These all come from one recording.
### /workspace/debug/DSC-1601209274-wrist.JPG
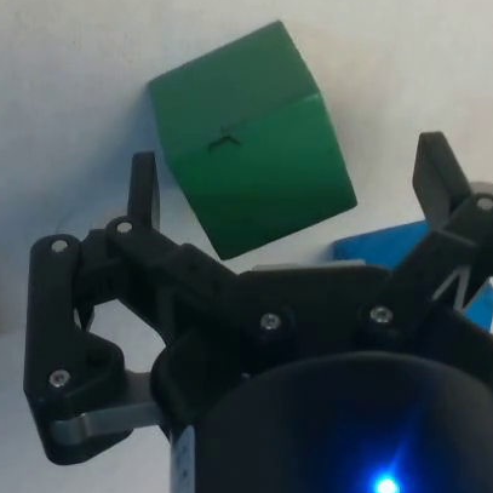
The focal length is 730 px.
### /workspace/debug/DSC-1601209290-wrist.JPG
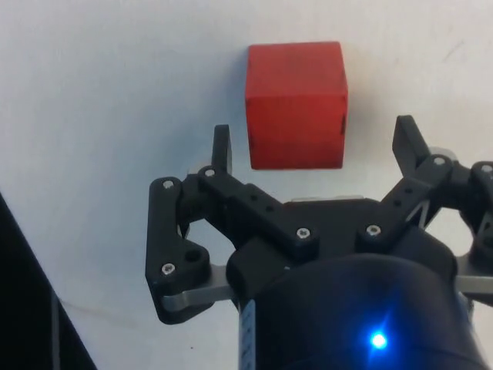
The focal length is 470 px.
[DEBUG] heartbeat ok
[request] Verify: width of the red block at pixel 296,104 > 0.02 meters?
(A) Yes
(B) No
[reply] A
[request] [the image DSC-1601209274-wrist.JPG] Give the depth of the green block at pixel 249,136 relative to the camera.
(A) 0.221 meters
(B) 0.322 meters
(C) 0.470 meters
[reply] A
